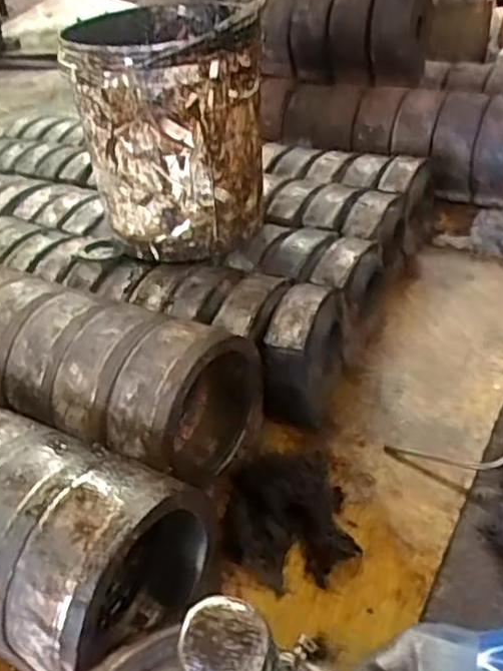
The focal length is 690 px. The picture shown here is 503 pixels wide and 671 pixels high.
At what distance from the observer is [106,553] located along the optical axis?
637 millimetres

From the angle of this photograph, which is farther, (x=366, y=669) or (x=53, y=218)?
(x=53, y=218)

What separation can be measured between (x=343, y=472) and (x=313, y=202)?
0.549 m

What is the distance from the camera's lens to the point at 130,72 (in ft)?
3.046

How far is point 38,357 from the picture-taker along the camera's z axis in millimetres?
920

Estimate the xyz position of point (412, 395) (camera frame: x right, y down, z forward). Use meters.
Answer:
(0.253, 0.093, 1.099)

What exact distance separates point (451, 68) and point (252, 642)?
178.8 centimetres

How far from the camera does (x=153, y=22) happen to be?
1157mm

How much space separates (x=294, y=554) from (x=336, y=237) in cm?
56.8

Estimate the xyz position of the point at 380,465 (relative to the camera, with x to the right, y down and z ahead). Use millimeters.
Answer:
(185, 186, 1006)

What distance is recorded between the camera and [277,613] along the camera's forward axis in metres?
0.827

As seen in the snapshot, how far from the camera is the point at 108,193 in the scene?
1.098 m

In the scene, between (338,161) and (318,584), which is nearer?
(318,584)

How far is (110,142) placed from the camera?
102.9 centimetres

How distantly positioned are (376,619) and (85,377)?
451 millimetres

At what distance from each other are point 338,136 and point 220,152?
0.794 metres

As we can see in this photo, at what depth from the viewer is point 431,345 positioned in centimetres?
120.3

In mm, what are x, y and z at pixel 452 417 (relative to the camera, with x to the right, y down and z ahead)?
(305, 123, 1062)

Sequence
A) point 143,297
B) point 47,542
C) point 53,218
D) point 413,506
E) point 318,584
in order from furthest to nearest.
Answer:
point 53,218 → point 143,297 → point 413,506 → point 318,584 → point 47,542

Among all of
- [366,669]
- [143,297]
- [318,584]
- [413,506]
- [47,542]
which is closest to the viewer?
[366,669]

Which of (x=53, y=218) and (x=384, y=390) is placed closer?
(x=384, y=390)

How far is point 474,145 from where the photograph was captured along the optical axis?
60.48 inches

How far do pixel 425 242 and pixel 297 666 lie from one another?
1.237 meters
